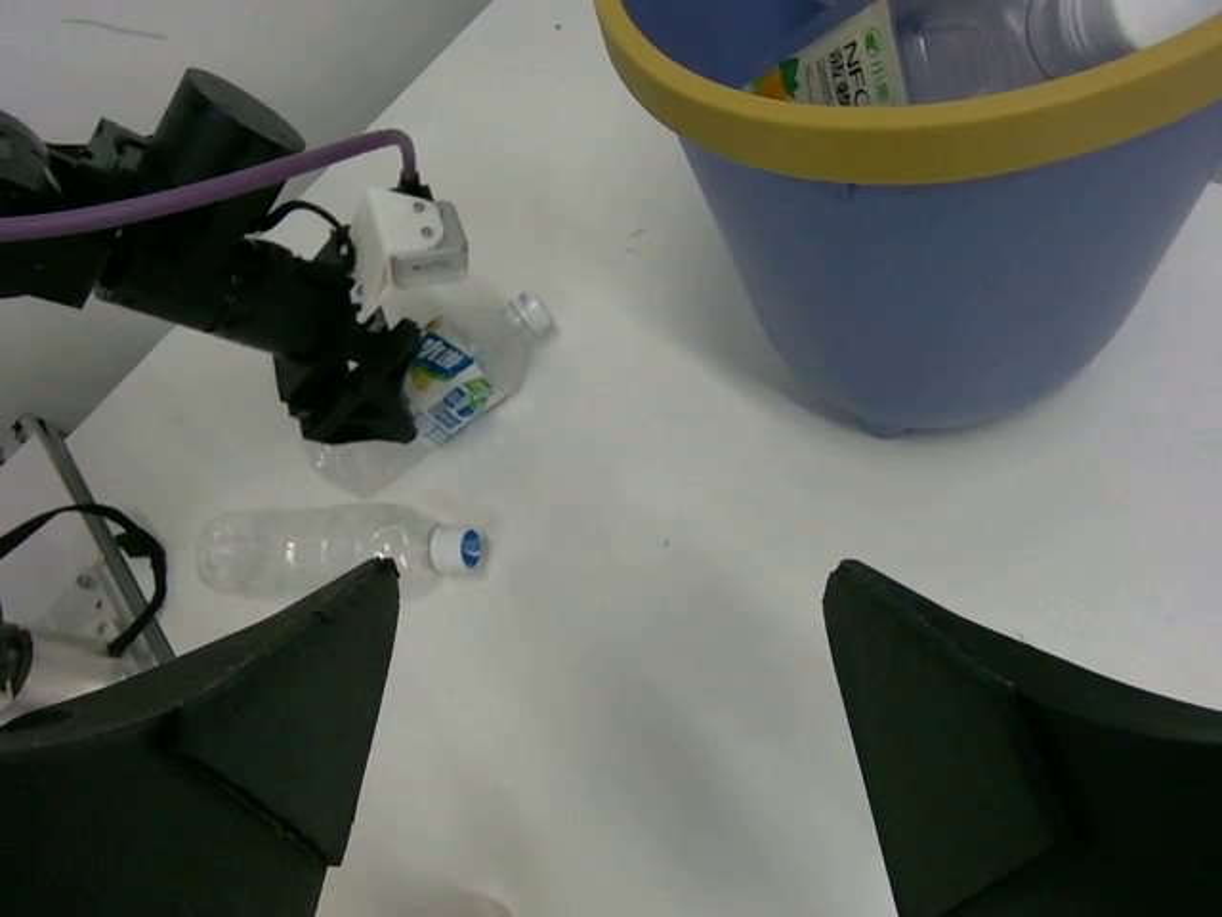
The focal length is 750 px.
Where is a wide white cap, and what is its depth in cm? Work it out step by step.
Pixel: (455, 545)
Opposite edges: (428, 550), (484, 550)
Apparent size = 484 − 428 = 56 px
Actual size ≈ 3.9 cm
Depth = focal length × actual size ÷ apparent size = 750 × 3.9 ÷ 56 = 52.2 cm
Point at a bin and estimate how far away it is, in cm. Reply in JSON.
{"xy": [940, 258], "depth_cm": 24.9}
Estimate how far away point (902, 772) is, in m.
0.110
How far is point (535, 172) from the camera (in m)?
0.638
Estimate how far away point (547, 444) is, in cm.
53.0
